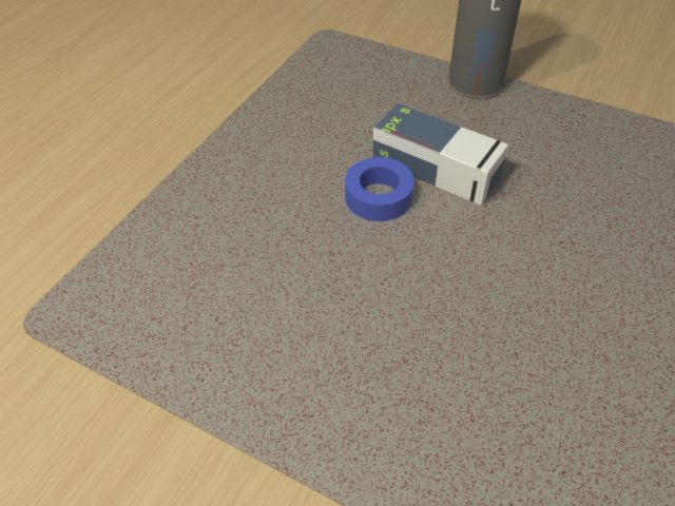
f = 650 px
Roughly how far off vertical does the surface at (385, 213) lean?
0 deg
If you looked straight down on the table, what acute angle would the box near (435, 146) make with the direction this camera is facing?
55 deg
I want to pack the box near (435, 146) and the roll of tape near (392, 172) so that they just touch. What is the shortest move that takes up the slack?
8 mm
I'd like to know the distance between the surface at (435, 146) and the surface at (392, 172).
39 mm
